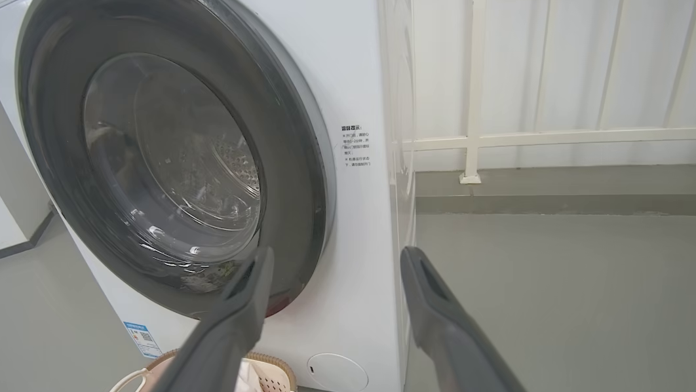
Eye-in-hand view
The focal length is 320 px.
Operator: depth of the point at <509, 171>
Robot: 109.6 cm.
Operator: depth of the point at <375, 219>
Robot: 35.8 cm.
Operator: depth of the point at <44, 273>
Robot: 101.0 cm.
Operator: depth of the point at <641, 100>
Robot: 90.0 cm.
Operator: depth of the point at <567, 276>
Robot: 72.1 cm.
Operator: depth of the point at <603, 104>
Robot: 92.2 cm.
